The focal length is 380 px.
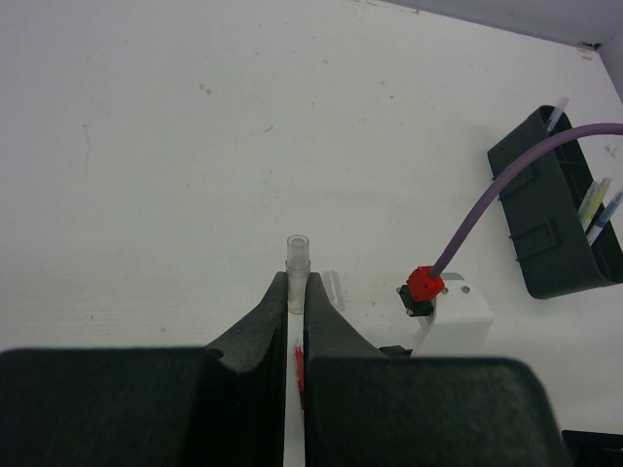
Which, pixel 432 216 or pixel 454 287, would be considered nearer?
pixel 454 287

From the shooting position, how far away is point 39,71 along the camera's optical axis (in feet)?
1.331

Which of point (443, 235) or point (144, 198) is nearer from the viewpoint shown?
point (144, 198)

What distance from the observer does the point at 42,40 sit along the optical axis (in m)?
0.420

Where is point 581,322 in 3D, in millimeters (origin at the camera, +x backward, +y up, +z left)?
(-505, -116, -356)

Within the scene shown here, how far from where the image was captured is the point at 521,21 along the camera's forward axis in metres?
0.746

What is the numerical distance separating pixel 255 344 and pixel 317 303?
3.3 cm

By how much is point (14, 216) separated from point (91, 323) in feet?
0.410

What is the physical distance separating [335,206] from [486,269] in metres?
0.215

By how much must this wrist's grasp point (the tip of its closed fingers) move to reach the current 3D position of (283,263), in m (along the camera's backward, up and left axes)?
(-0.262, -0.004, 0.028)

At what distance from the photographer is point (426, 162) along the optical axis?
1.732ft

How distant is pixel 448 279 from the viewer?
27.9 cm

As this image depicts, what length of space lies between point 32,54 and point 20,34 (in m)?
0.030

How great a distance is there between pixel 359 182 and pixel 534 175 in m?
0.228

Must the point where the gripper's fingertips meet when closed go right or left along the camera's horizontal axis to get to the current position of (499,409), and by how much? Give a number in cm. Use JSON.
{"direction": "right", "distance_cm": 2.3}

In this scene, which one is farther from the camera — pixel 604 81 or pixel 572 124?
pixel 604 81

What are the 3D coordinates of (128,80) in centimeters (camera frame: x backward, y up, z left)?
(-43.5, 18.1, 21.8)

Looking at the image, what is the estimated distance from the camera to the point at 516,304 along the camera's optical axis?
0.483 m

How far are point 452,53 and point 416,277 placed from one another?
1.746 ft

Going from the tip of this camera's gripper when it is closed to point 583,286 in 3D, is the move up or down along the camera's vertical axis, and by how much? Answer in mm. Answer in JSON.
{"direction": "down", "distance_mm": 33}

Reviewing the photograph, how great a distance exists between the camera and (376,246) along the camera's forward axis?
45.3 centimetres

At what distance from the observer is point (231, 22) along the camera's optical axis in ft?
1.689

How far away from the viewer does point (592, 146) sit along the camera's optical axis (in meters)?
0.664

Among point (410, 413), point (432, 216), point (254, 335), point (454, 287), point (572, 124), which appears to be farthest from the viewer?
point (572, 124)

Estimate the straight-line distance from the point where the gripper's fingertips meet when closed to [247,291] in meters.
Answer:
0.249

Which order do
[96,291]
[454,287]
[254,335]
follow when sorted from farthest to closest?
[96,291]
[454,287]
[254,335]

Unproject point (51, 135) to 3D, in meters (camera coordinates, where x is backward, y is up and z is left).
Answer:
(-0.384, 0.103, 0.273)
